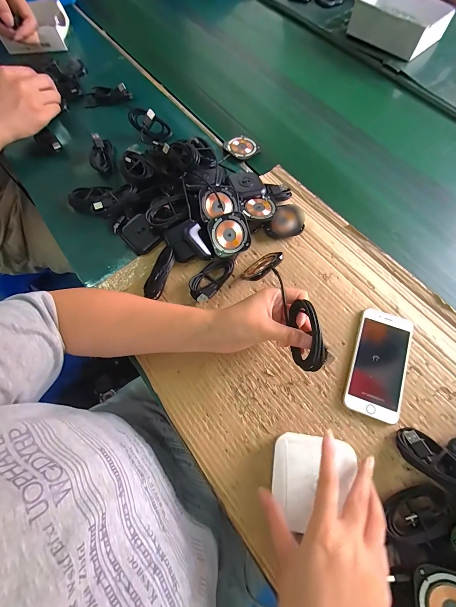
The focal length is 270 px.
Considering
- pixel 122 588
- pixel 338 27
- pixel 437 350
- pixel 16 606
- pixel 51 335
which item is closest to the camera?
pixel 16 606

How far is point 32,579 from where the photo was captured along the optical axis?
188 mm

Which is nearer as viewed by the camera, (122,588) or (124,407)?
(122,588)

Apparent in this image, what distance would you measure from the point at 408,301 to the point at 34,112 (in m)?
0.70

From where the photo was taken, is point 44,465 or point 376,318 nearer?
point 44,465

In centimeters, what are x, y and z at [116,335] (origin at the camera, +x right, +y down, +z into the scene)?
(-13.5, 3.7, 34.1)

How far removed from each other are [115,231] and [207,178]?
16.4 centimetres

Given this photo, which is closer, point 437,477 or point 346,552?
point 346,552

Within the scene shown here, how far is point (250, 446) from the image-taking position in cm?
33.4

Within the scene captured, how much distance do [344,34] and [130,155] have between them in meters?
0.61

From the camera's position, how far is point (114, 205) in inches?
17.10

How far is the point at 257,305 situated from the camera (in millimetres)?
304

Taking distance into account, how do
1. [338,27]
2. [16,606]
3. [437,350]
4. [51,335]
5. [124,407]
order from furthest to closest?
1. [338,27]
2. [124,407]
3. [437,350]
4. [51,335]
5. [16,606]

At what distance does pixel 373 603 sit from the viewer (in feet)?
0.70

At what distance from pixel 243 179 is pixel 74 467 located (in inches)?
16.42

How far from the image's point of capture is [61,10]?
0.61m

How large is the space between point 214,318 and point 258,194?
0.23 meters

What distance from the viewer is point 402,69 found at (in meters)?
0.56

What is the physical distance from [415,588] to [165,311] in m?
0.37

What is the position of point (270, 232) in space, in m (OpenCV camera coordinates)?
(0.067, -0.113, 0.420)

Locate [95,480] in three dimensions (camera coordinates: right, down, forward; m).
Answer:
(-0.115, 0.154, 0.249)

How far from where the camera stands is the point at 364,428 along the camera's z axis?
32.9cm

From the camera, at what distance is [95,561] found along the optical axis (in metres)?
0.22
